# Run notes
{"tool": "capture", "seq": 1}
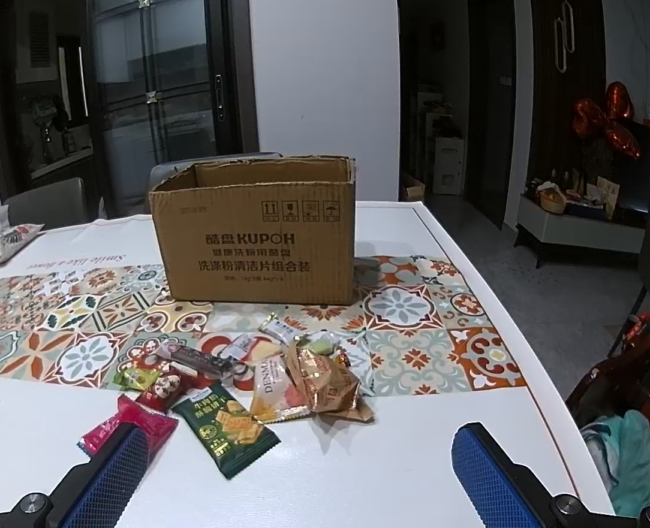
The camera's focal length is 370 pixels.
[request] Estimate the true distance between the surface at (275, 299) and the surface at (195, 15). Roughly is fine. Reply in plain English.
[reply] They're about 1.6 m apart.
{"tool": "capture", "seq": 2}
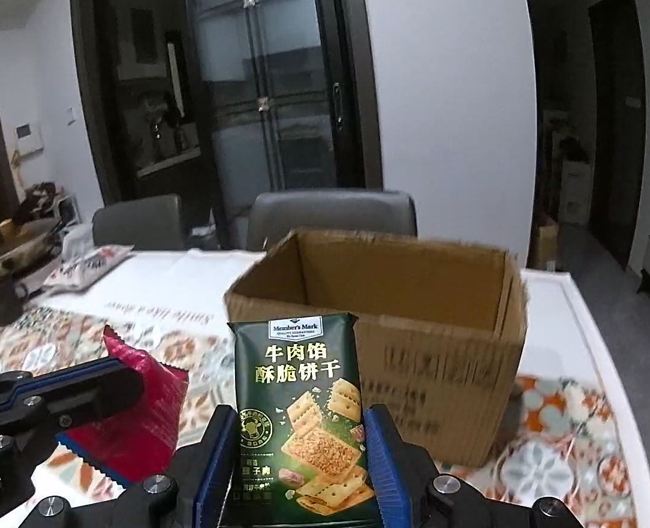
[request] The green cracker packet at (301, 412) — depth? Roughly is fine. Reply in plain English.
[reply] Roughly 0.1 m from the viewpoint.
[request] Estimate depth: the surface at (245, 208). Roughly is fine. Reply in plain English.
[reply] Its depth is about 1.8 m.
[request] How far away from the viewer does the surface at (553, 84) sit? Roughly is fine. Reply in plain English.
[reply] Its depth is about 2.9 m.
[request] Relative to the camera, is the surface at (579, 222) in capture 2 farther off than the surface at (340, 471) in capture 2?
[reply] yes
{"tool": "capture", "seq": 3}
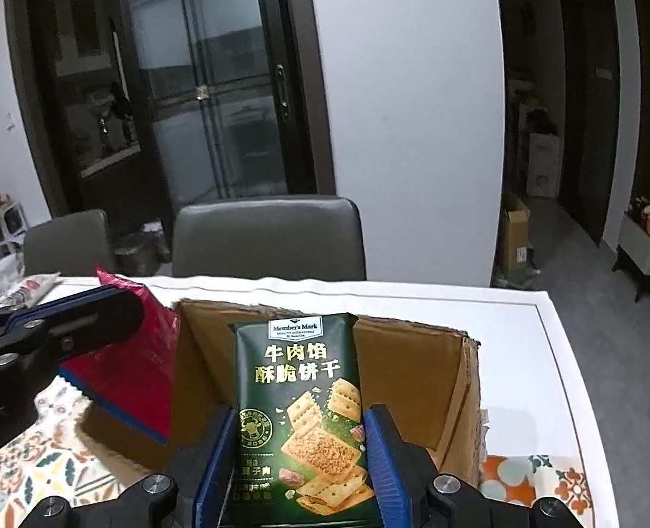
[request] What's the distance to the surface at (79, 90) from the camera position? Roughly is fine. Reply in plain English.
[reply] The surface at (79, 90) sits about 2.2 m away.
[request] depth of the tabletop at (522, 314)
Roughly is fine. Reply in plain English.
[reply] The camera is 0.5 m from the tabletop at (522, 314).
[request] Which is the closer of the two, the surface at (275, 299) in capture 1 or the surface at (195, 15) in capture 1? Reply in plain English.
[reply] Should be the surface at (275, 299) in capture 1.
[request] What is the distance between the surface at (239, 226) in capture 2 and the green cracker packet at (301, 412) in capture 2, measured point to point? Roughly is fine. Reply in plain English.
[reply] About 1.8 m.
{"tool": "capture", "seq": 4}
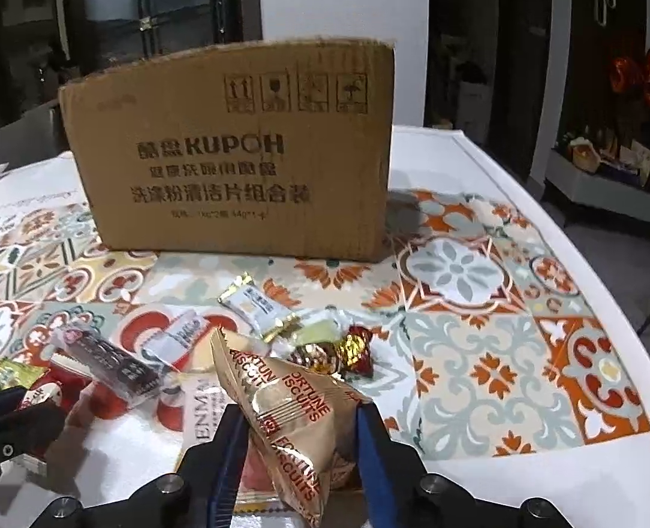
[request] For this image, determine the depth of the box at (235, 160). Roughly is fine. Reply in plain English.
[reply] 0.2 m from the camera.
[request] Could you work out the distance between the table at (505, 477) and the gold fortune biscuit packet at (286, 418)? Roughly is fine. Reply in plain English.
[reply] Estimated: 0.1 m.
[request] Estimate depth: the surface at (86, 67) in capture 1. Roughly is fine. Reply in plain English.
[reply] Depth: 1.4 m.
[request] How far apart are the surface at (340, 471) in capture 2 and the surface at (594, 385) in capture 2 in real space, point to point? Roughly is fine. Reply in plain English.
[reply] approx 0.4 m
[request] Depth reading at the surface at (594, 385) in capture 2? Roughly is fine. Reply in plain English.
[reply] Close to 0.3 m.
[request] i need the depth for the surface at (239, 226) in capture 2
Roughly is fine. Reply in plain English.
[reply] Roughly 1.8 m.
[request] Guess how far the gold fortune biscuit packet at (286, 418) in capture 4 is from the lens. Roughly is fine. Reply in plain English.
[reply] 0.1 m.
